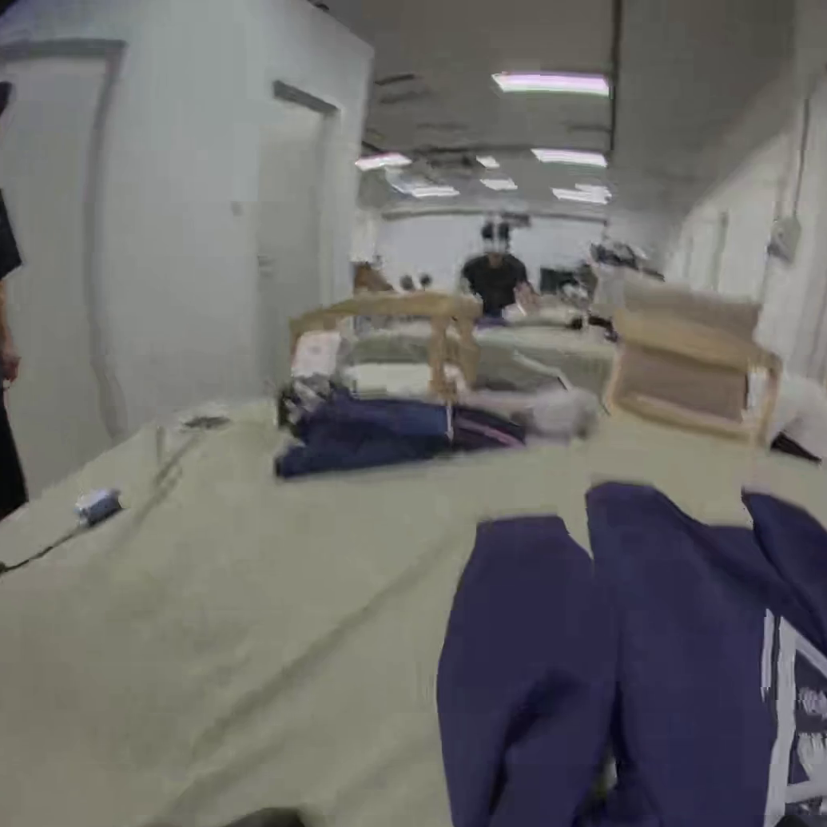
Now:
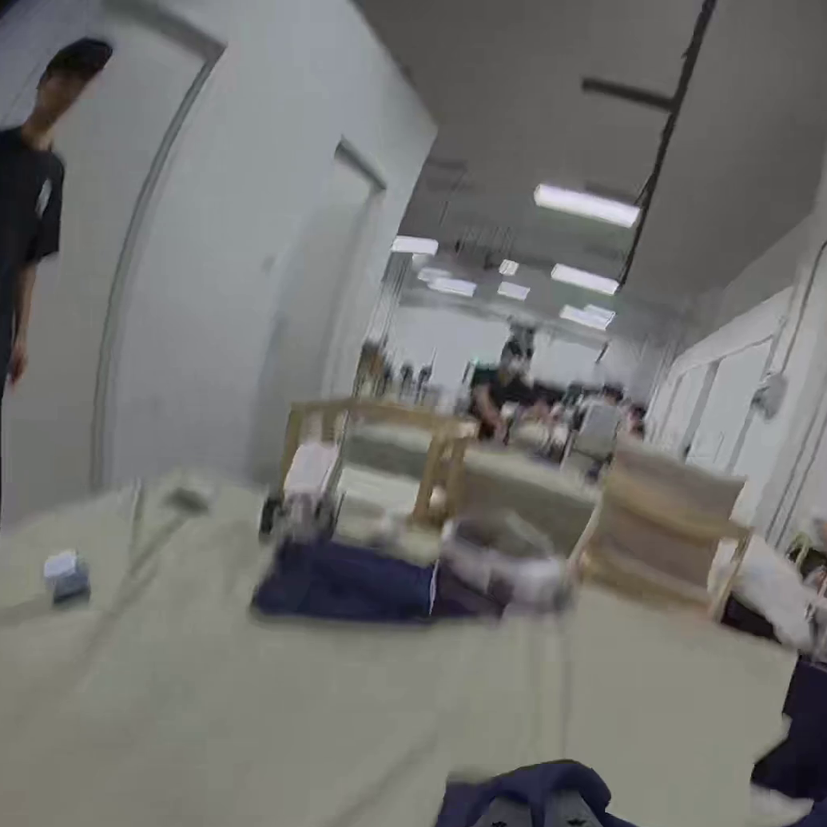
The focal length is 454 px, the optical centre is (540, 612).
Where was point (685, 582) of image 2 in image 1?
[719, 417]
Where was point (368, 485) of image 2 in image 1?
[381, 375]
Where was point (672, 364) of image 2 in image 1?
[681, 227]
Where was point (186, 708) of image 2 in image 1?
[218, 558]
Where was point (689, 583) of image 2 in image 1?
[724, 418]
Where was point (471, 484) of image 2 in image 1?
[489, 361]
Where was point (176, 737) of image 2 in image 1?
[209, 582]
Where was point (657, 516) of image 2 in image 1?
[678, 349]
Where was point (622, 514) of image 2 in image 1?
[642, 354]
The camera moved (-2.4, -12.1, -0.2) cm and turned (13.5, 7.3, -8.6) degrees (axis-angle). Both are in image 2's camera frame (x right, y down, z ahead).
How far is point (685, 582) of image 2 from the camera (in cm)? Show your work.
In image 1: (719, 417)
Lens distortion: too large to triangulate
Depth ≈ 148.2 cm
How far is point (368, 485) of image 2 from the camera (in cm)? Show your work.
In image 1: (381, 375)
Lens distortion: too large to triangulate
Depth ≈ 139.1 cm
